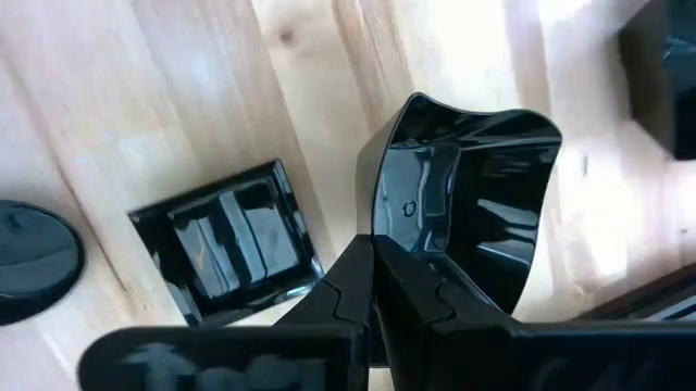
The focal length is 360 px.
| the black square mini plate real width | 0.062 m. |
